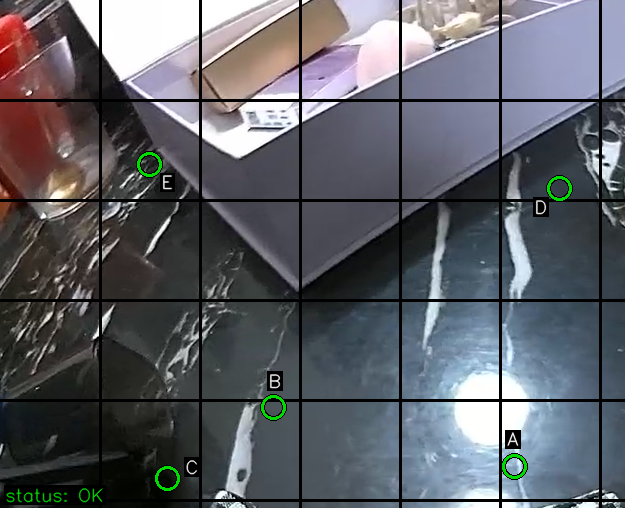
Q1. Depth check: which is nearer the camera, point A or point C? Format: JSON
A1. {"value": "point A"}

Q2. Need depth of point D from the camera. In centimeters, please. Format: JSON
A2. {"value_cm": 19.6}

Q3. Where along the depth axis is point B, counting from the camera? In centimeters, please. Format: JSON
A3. {"value_cm": 16.5}

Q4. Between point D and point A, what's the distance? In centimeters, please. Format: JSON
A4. {"value_cm": 12.0}

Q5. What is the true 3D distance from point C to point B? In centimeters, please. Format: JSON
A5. {"value_cm": 4.3}

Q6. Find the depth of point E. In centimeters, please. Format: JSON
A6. {"value_cm": 36.0}

